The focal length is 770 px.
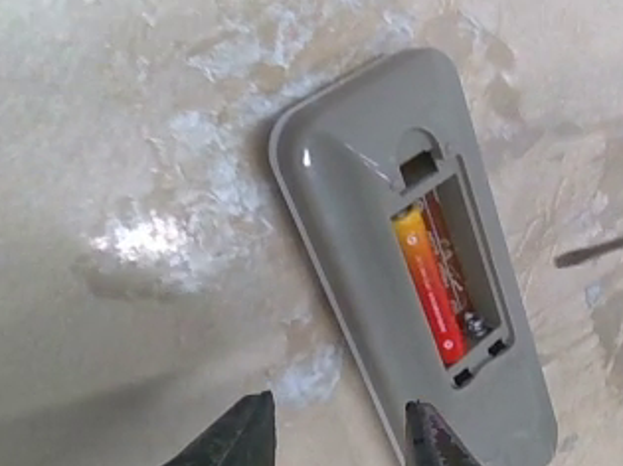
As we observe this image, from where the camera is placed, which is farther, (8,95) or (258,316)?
(258,316)

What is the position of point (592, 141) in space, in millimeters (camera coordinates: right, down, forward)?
(87, -28, 234)

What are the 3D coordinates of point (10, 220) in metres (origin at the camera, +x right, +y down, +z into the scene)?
(-0.055, -0.002, 0.148)

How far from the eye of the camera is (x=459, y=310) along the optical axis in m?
0.188

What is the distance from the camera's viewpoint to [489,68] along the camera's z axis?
0.206 metres

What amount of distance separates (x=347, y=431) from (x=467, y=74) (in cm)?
9.9

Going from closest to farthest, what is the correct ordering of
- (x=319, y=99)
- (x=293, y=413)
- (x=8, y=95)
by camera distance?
1. (x=8, y=95)
2. (x=319, y=99)
3. (x=293, y=413)

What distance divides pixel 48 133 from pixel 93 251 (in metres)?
0.024

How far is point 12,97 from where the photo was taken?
145 mm

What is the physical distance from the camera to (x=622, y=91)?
23.8 cm

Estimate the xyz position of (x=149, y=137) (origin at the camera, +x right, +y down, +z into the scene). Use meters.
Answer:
(-0.032, -0.019, 0.160)

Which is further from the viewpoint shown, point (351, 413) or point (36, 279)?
point (351, 413)

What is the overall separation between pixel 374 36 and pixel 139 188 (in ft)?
0.219

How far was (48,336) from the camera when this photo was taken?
0.509 ft

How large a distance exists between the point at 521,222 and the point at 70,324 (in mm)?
130

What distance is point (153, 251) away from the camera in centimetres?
16.4

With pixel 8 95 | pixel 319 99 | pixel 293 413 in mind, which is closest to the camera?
pixel 8 95

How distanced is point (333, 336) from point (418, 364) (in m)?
0.023

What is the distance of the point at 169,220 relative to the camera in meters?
0.165

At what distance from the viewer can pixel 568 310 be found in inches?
9.55

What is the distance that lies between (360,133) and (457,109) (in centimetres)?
3.0

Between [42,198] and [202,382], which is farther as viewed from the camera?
[202,382]

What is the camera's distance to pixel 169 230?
165 mm
